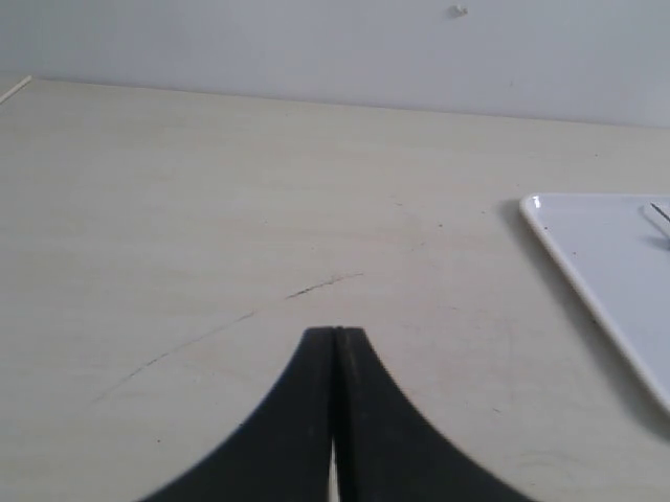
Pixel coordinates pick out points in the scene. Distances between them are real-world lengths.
Measured point to point, point (575, 260) and point (272, 317) are 0.259 m apart.
Measured from the camera, point (292, 291) sits behind point (635, 486) by 0.100 m.
The estimated distance from point (292, 291) to point (635, 486) is 0.235 m.
Going straight from point (668, 20) to point (357, 290) covers 0.520 m.
The camera is separated from point (272, 317) by 0.354 m.
Looking through the camera, point (473, 259) is about 0.425 m away.
The distance from the camera to point (668, 20) comes out to 0.604 m.
Point (357, 290) appears at a camera distance of 0.383 m.
